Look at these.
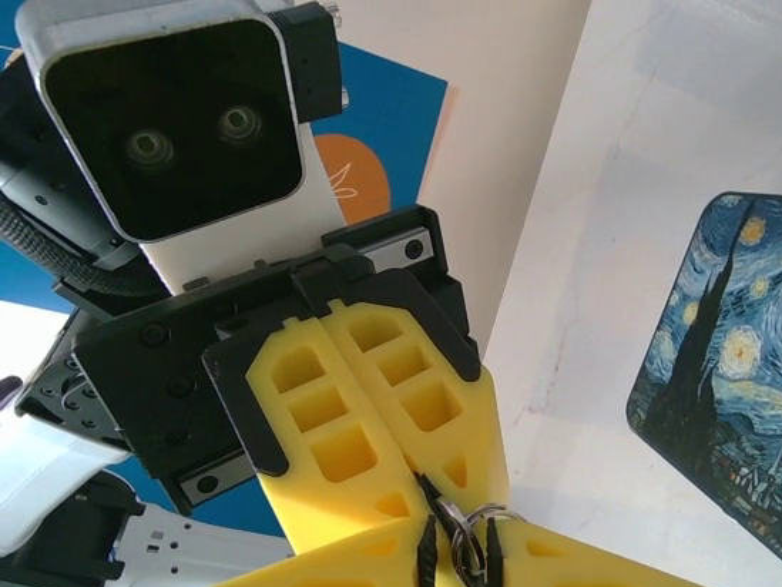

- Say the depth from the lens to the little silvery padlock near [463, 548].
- Approximately 94 mm
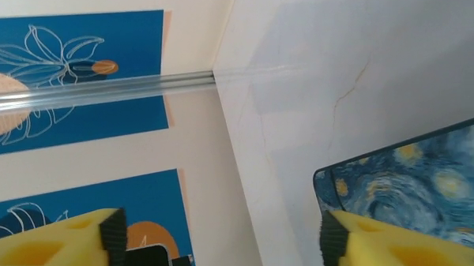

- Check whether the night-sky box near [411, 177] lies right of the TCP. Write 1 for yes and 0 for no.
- 1
